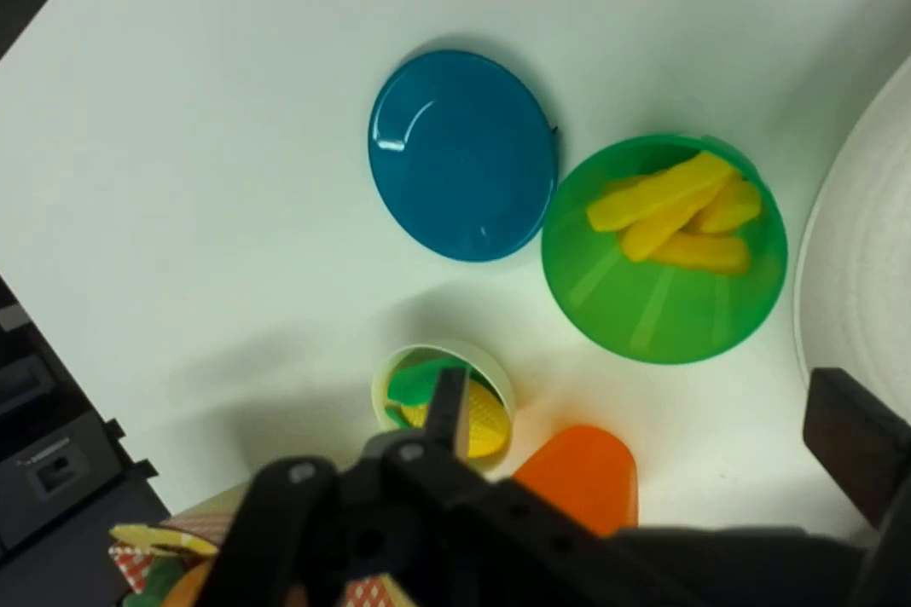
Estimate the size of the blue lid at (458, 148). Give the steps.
Actual size ≈ 9.5 cm
Edges: (408, 60), (516, 250)
Size in the image = √((516 - 408)² + (250 - 60)²) = 219 px
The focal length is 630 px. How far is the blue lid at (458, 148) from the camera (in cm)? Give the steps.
Distance from the camera = focal length · actual size / size in the image = 630 · 9.5 / 219 = 27.3 cm
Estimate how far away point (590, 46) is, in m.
0.247
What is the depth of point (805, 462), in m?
0.294
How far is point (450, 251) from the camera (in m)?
0.303
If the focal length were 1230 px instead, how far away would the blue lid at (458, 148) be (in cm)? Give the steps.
Distance from the camera = focal length · actual size / size in the image = 1230 · 9.5 / 219 = 53.4 cm
